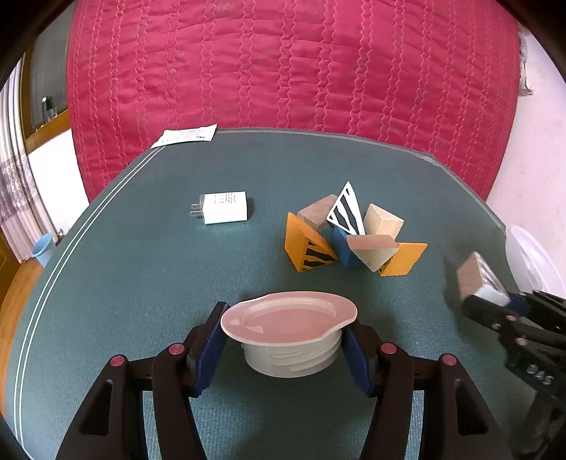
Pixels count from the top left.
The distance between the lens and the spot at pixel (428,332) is 0.138 metres.
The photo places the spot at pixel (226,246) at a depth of 0.191 metres.
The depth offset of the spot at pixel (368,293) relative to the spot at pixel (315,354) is 0.084 metres.
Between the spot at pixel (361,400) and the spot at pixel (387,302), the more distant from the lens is the spot at pixel (387,302).
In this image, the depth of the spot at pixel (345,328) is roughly 0.091 metres.
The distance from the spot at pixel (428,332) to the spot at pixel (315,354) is 0.120 metres.
